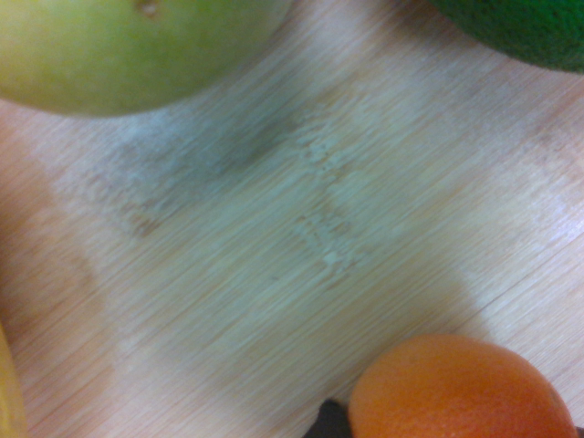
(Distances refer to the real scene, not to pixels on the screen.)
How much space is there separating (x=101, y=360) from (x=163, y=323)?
1.9 centimetres

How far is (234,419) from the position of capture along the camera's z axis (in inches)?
6.03

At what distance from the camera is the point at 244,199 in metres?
0.145

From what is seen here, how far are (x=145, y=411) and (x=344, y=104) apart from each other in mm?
98

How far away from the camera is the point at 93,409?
14.9cm

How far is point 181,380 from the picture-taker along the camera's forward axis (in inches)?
5.92

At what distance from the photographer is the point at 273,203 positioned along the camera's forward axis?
0.480 ft

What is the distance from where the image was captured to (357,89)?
0.144 meters

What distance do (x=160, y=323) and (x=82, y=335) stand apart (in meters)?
0.020

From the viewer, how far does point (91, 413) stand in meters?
0.149

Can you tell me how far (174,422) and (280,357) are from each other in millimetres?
34

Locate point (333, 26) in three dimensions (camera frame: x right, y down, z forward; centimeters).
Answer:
(1.0, -4.8, 14.1)

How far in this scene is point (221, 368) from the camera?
151 mm

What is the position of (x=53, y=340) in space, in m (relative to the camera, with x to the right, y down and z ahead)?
(-0.063, 0.033, 0.146)

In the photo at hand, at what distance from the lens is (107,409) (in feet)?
0.490

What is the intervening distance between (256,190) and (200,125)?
2.2cm

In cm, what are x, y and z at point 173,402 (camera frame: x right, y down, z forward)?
(-3.2, 5.1, 15.1)
